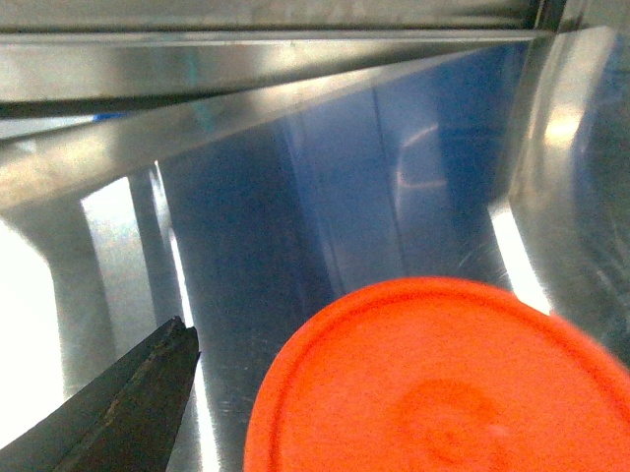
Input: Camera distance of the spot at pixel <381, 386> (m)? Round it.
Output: Along the camera's viewing axis, the spot at pixel <381, 386> is 0.08 meters out.
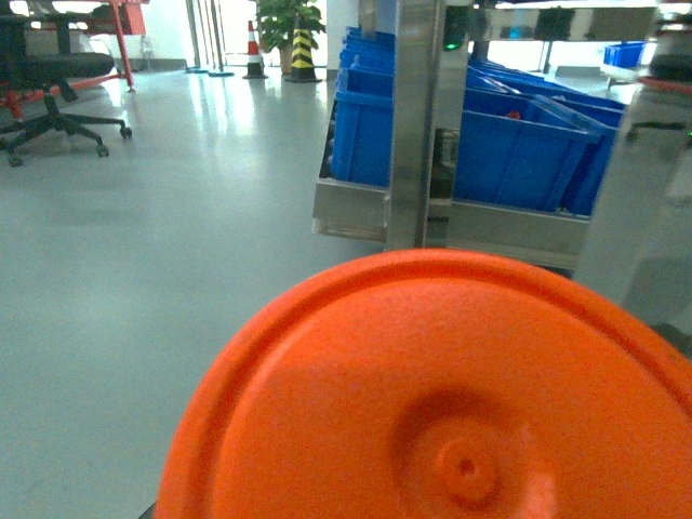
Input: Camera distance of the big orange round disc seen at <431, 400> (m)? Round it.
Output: Along the camera's viewing axis, the big orange round disc seen at <431, 400> is 0.08 meters out.
